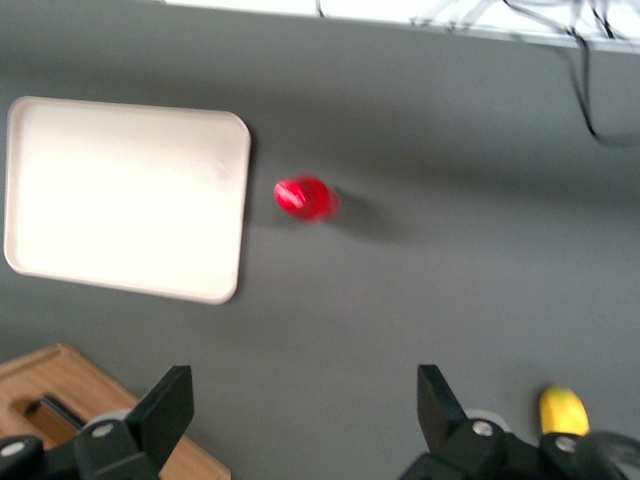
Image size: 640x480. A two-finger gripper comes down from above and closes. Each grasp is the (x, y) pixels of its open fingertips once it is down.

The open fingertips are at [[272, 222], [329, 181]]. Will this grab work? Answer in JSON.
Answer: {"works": true}

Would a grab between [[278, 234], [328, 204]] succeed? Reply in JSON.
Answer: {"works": false, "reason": "slips"}

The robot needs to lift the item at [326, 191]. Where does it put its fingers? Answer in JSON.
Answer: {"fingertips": [[299, 227], [311, 173]]}

